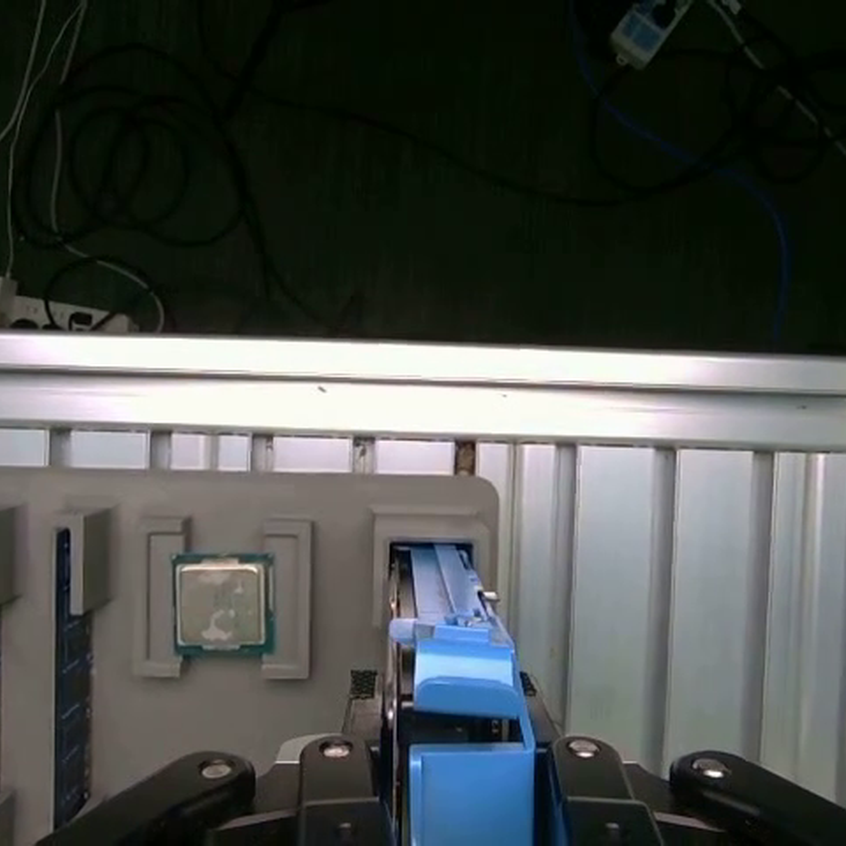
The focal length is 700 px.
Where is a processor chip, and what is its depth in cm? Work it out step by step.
Position in the image: (221, 594)
Endpoints: (222, 556), (222, 653)
Size in pixels = 653 - 556 = 97 px
True size ~ 3.6 cm
Distance = focal length * true size / size in pixels = 700 * 3.6 / 97 = 26.0 cm
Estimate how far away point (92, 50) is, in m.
1.093
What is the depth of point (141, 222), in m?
1.097
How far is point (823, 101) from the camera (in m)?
1.098
